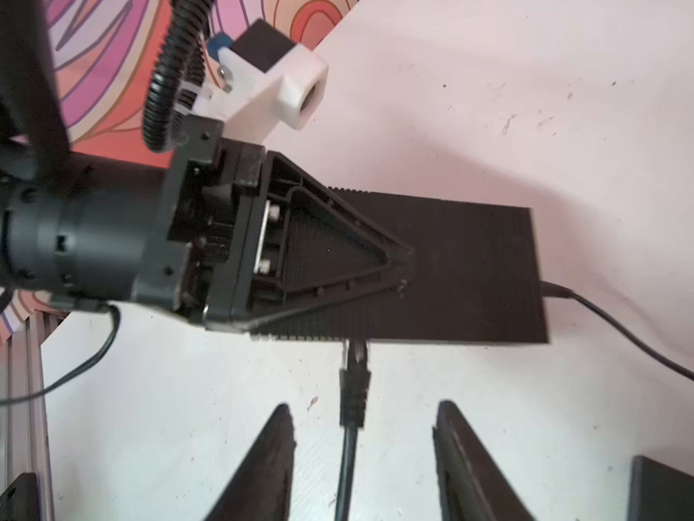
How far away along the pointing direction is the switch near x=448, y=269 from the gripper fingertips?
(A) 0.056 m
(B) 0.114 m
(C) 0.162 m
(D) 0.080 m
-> D
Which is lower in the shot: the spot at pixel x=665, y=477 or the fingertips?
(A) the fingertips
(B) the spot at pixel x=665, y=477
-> B
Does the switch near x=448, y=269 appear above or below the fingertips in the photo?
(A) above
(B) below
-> A
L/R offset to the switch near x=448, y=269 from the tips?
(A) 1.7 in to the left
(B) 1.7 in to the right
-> B
